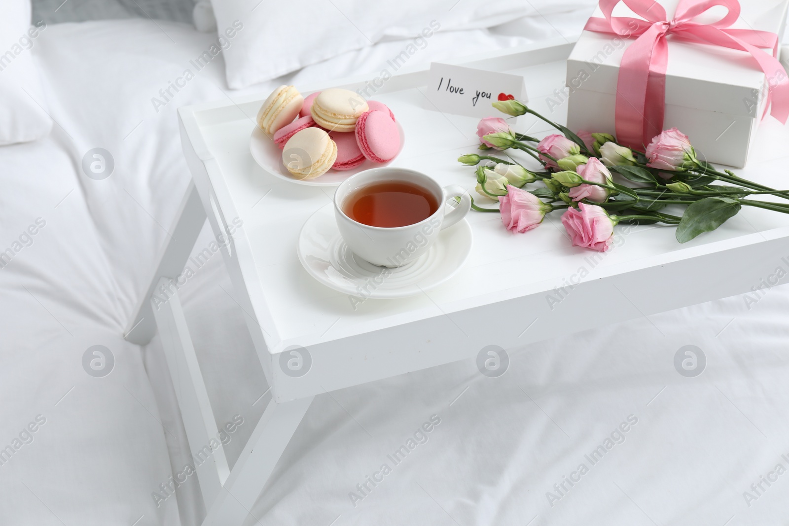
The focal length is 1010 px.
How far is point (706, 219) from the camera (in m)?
0.83
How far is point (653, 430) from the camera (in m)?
1.00
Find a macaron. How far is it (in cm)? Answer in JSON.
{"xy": [338, 109], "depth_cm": 89.9}
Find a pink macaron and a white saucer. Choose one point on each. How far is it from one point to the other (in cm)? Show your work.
Pink macaron: at (377, 136), depth ~ 89.5 cm
White saucer: at (374, 277), depth ~ 80.2 cm
Gap in the image plane ~ 12.4 cm
Depth gap = 89.5 - 80.2 = 9.3 cm
Straight-line distance = sqrt(gap in the image plane**2 + depth gap**2) = sqrt(12.4**2 + 9.3**2) = 15.5 cm
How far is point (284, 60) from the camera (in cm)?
131.6
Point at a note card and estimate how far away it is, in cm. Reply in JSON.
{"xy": [471, 90], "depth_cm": 98.7}
